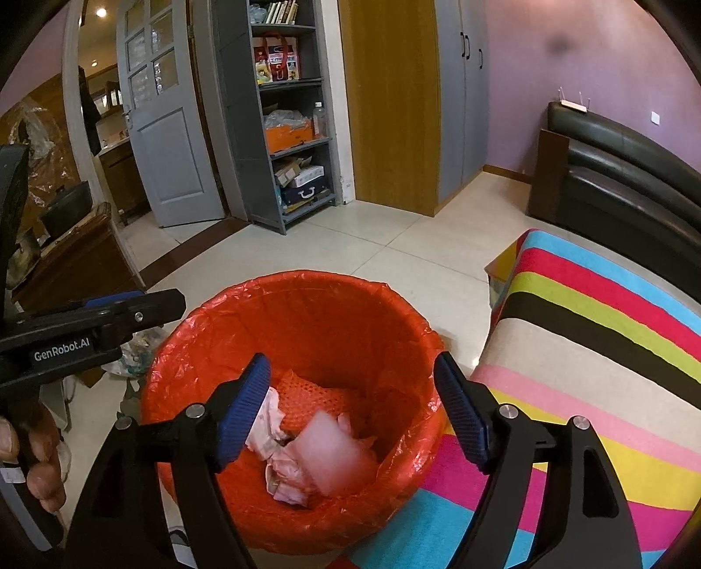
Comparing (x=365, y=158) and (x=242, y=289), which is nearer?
(x=242, y=289)

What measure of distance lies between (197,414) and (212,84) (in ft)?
5.098

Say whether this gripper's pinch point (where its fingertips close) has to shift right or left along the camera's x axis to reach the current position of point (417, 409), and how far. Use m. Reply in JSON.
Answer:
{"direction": "right", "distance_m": 0.042}

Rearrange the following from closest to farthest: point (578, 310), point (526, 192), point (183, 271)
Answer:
point (578, 310)
point (183, 271)
point (526, 192)

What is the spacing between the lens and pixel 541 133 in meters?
1.007

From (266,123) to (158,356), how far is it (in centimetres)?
116.7

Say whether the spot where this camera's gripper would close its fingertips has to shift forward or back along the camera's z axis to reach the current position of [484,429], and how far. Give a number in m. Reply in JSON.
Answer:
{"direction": "back", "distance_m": 0.062}

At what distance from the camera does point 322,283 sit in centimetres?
29.3

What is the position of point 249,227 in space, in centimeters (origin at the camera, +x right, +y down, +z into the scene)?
(-58.1, -34.6, 141.3)

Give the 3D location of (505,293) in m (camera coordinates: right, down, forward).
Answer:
(0.234, 0.006, 0.370)

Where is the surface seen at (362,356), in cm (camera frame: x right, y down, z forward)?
(1.0, 7.7, 30.7)

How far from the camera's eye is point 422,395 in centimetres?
17.0

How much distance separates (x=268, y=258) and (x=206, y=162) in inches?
32.88

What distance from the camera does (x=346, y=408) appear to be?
1.112ft

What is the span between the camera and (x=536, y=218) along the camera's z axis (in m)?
1.310

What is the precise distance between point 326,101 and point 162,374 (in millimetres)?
1371

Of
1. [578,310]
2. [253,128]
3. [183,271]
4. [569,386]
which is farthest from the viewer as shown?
[183,271]

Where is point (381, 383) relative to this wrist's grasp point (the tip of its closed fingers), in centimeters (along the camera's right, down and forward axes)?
(2.5, 5.2, 11.4)

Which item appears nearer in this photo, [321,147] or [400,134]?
[400,134]

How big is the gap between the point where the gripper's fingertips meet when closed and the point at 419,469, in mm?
84

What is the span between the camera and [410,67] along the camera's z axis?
895 millimetres

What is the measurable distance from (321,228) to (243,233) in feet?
1.433

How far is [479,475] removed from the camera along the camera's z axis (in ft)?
0.417

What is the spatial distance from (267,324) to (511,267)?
407mm

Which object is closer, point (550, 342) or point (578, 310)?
point (550, 342)

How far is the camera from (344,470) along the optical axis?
20.6 centimetres

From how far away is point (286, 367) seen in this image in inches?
14.37
